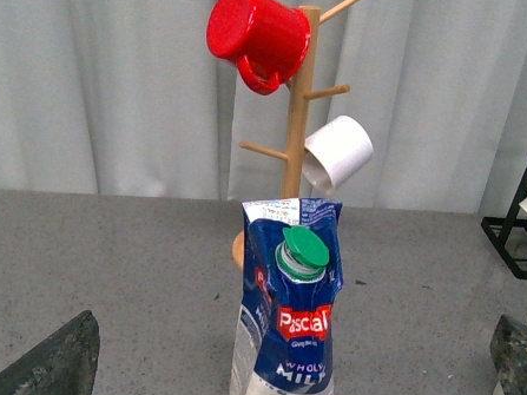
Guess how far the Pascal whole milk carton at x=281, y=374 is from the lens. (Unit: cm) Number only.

29.0

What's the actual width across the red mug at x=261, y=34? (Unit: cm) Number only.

9.2

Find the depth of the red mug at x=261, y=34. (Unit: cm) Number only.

40.0

